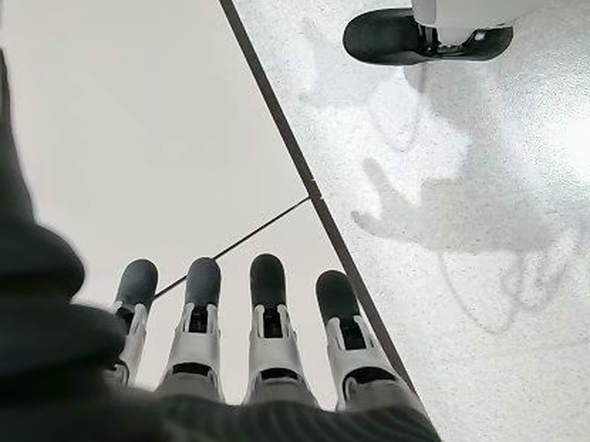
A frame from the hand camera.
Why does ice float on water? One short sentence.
Ice floats because it is less dense than liquid water.

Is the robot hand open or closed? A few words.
Open, with fingers extended

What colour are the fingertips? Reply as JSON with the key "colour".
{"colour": "black"}

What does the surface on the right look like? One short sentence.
It is pale and finely speckled, with soft shadows across it.

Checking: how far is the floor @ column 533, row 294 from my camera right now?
~64.0 centimetres

